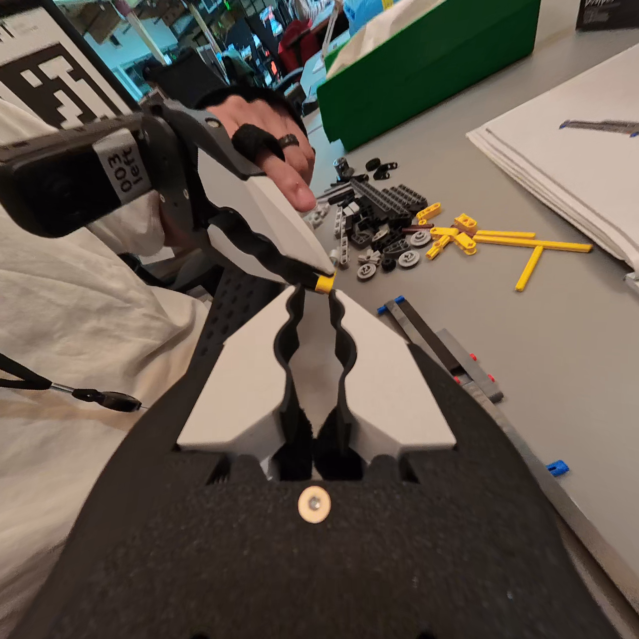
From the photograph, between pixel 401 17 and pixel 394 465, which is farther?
pixel 401 17

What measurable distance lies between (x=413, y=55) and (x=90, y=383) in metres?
0.534

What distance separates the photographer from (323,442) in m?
0.179

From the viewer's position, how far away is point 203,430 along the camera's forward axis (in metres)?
0.067

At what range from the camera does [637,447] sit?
0.382 ft

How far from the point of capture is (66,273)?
0.838 feet

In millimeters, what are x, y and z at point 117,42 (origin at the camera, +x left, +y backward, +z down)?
(3487, -4632, -4787)

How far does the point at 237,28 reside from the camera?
455.7cm

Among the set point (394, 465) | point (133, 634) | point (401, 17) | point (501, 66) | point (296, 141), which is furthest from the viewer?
point (501, 66)

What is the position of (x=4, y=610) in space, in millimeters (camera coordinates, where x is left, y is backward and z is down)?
(209, -178, 193)

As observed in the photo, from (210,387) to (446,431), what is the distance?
6.5 cm

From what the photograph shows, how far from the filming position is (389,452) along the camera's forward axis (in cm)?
6.4

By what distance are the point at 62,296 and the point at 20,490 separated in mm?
157

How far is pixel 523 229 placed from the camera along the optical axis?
0.207m

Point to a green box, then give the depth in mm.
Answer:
[432, 72], 364 mm

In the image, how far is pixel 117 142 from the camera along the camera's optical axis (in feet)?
0.546

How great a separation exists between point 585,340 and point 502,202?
14.2 centimetres
